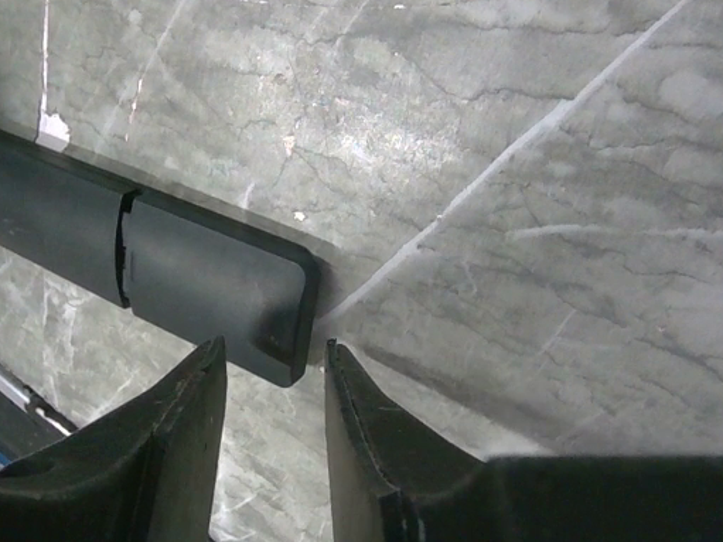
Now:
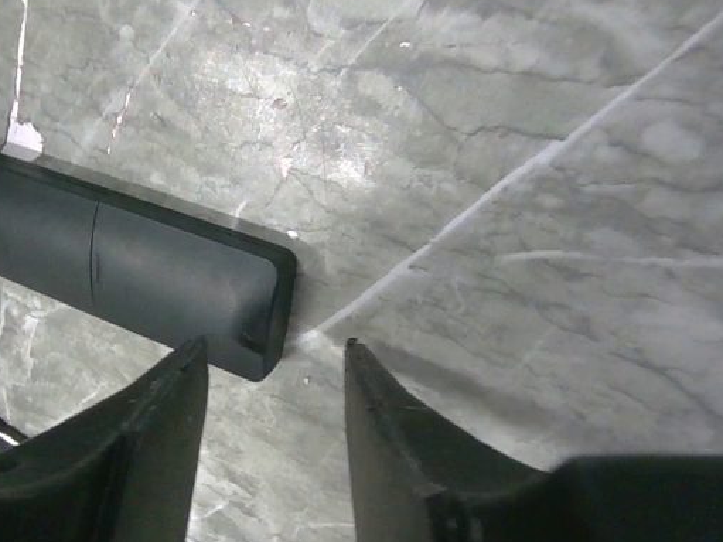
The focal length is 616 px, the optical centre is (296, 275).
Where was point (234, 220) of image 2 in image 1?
[243, 205]
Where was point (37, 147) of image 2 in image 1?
[65, 137]
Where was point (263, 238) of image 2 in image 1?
[271, 229]
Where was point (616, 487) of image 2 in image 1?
on the gripper
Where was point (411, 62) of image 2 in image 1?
[406, 25]
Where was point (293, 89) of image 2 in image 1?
[291, 63]
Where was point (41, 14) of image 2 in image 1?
[60, 6]
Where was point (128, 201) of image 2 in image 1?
[144, 187]
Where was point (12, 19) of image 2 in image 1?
[35, 13]
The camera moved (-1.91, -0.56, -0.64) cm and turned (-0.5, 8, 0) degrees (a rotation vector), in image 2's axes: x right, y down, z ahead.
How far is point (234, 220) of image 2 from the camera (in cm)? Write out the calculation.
Match in image 1: (243, 205)
Lens distortion: small
Corrected for the turn = (243, 205) rotated by (0.5, -8, 0) degrees = (155, 198)
Parallax in x = 155 - 234 = -79 px
Pixels from centre = 155 - 296 = -141 px
Depth = (focal length * move right - pixels from centre * move ahead) / parallax = (616 * (-1.91) - (-141) * (-0.64)) / (-79) = (-1176.56 - 90.24) / (-79) = -1266.8 / (-79) = 16.0 cm
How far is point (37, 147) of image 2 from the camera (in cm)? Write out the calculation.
Match in image 1: (65, 137)
Lens distortion: small
Corrected for the turn = (65, 137) rotated by (0.5, -8, 0) degrees = (-40, 122)
Parallax in x = -40 - 37 = -77 px
Pixels from centre = -40 - 296 = -336 px
Depth = (focal length * move right - pixels from centre * move ahead) / parallax = (616 * (-1.91) - (-336) * (-0.64)) / (-77) = (-1176.56 - 215.04) / (-77) = -1391.6 / (-77) = 18.1 cm
